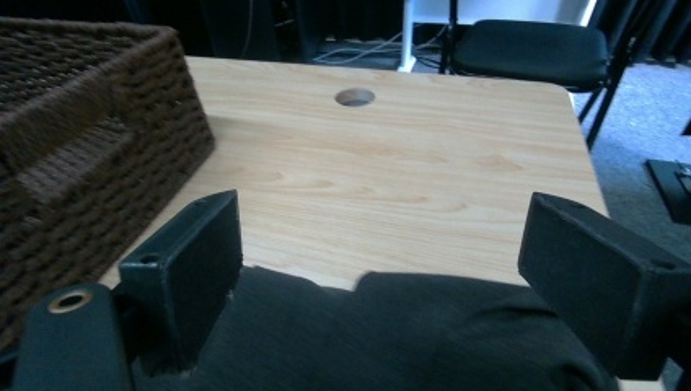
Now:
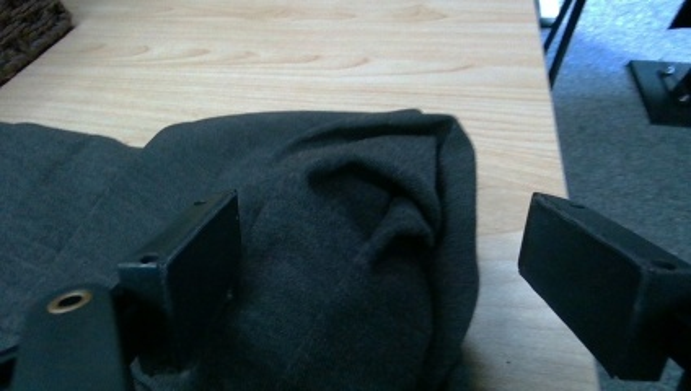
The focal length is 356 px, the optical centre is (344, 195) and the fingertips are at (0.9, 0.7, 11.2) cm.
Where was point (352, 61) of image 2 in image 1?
[453, 205]
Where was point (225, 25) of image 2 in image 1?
[339, 158]
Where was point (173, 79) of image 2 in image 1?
[310, 208]
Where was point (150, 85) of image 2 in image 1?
[292, 212]
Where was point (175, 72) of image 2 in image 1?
[309, 201]
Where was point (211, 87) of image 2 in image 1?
[342, 219]
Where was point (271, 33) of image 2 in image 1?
[380, 170]
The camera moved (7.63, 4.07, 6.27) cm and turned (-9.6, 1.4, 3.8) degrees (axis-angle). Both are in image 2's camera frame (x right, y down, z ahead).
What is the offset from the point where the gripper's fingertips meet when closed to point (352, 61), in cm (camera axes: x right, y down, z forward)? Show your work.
Match in image 1: (453, 205)
Lens distortion: small
Without the rotation = (453, 205) rotated by (9.6, -1.4, -3.8) degrees = (443, 138)
Disparity in x = 443 − 352 = 91 px
Pixels from centre = 443 − 344 = 99 px
Depth = (focal length × move right − pixels from centre × move ahead) ÷ disparity = (356 × 7.63 − 99 × 6.27) ÷ 91 = (2716.28 − 620.73) ÷ 91 = 2095.55 ÷ 91 = 23.0 cm
Right of the camera = (x − centre x) × depth ÷ focal length = (352 − 344) × 23.0 ÷ 356 = 0.5 cm
Down from the camera = (y − centre y) × depth ÷ focal length = (61 − 195) × 23.0 ÷ 356 = -8.7 cm
From the fingertips = (right, down, depth) − fingertips = (0.5, -8.7, 23.0) − (0.9, 0.7, 11.2) = (-0.4, -9.4, 11.8) cm
Between the fingers? no
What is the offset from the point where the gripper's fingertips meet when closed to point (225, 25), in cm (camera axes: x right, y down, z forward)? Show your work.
Match in image 1: (339, 158)
Lens distortion: small
Without the rotation = (339, 158) rotated by (9.6, -1.4, -3.8) degrees = (325, 97)
Disparity in x = 325 − 225 = 100 px
Pixels from centre = 325 − 344 = -19 px
Depth = (focal length × move right − pixels from centre × move ahead) ÷ disparity = (356 × 7.63 − (-19) × 6.27) ÷ 100 = (2716.28 − (-119.13)) ÷ 100 = 2835.41 ÷ 100 = 28.4 cm
Right of the camera ≈ -9.6 cm
Down from the camera ≈ -13.7 cm
From the fingertips = (right, down, depth) − fingertips = (-9.6, -13.7, 28.4) − (0.9, 0.7, 11.2) = (-10.5, -14.4, 17.2) cm
Between the fingers? no
